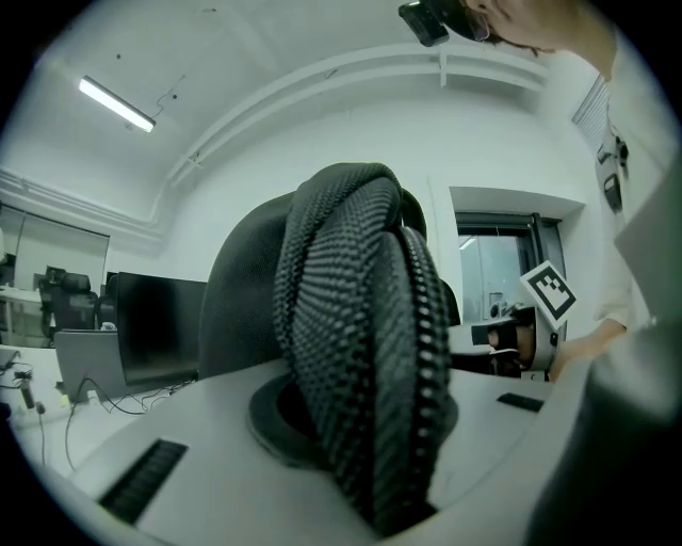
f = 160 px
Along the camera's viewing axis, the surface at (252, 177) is 129 centimeters out.
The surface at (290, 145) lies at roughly 119 centimeters from the camera.
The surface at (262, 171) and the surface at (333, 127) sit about 73 centimeters from each other.
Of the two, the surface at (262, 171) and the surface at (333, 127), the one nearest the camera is the surface at (333, 127).
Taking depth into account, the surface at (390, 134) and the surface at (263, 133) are 148 centimeters apart.
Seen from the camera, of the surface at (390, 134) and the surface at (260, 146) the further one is the surface at (260, 146).
